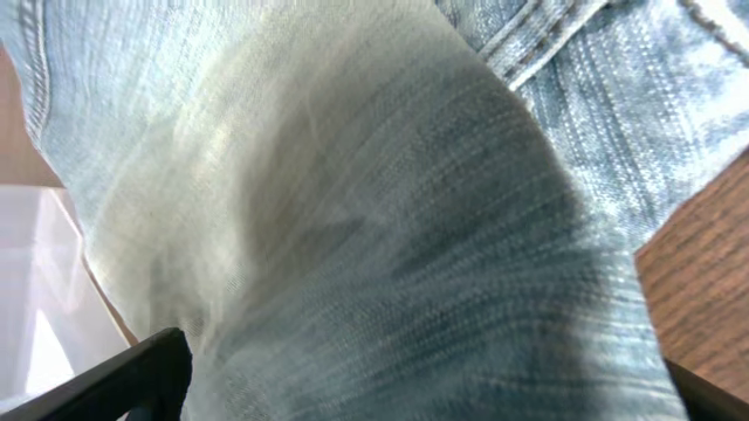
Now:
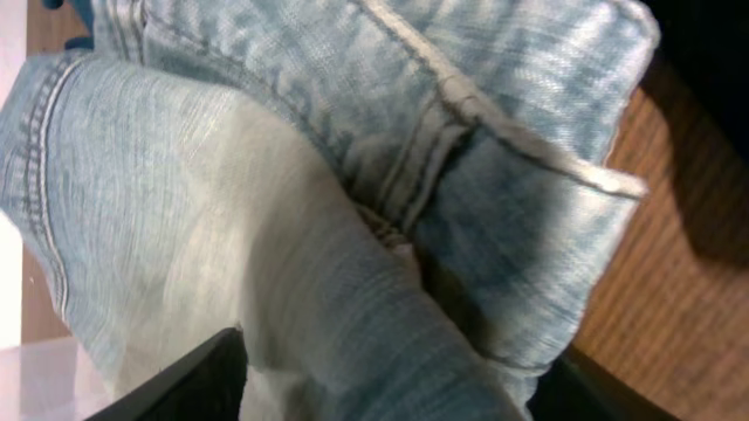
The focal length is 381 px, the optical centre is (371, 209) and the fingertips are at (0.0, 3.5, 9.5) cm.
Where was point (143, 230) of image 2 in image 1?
[156, 56]
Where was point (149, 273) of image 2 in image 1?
[152, 108]
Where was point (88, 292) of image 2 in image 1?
[74, 117]
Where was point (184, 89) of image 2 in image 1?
out of view
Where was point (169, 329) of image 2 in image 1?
[174, 170]
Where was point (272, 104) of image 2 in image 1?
out of view
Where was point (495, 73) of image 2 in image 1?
out of view
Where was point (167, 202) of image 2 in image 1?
[194, 26]
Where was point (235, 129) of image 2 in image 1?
out of view
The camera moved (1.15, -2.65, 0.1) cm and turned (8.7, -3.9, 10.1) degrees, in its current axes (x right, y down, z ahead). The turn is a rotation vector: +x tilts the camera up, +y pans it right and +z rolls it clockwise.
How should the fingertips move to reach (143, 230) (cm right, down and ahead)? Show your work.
Match in image 1: (156, 56)
Lens distortion: small
Without the rotation = (156, 56) rotated by (-8.7, 3.9, -10.1) degrees = (180, 158)
Shift in y = 158 - 230 = -72 px
Pixels from centre = 158 - 209 = -51 px
Depth = (focal length * move down - pixels from centre * move ahead) / shift = (381 * (-2.65) - (-51) * 0.1) / (-72) = (-1009.65 - (-5.1)) / (-72) = -1004.55 / (-72) = 14.0 cm
Right of the camera = (x - centre x) * depth / focal length = (143 - 371) * 14.0 / 381 = -8.4 cm
Down from the camera = (y - centre y) * depth / focal length = (230 - 209) * 14.0 / 381 = 0.8 cm
From the fingertips = (right, down, depth) - fingertips = (-8.4, 0.8, 14.0) - (0.0, 3.5, 9.5) = (-8.4, -2.7, 4.5) cm
Would closing now pinch that exact spot? no
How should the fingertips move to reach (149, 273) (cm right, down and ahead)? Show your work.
Match in image 1: (152, 108)
Lens distortion: small
Without the rotation = (152, 108) rotated by (-8.7, 3.9, -10.1) degrees = (181, 205)
Shift in y = 205 - 273 = -68 px
Pixels from centre = 205 - 209 = -4 px
Depth = (focal length * move down - pixels from centre * move ahead) / shift = (381 * (-2.65) - (-4) * 0.1) / (-68) = (-1009.65 - (-0.4)) / (-68) = -1009.25 / (-68) = 14.8 cm
Right of the camera = (x - centre x) * depth / focal length = (149 - 371) * 14.8 / 381 = -8.6 cm
Down from the camera = (y - centre y) * depth / focal length = (273 - 209) * 14.8 / 381 = 2.5 cm
From the fingertips = (right, down, depth) - fingertips = (-8.6, 2.5, 14.8) - (0.0, 3.5, 9.5) = (-8.6, -1.0, 5.3) cm
Would closing now pinch that exact spot? no
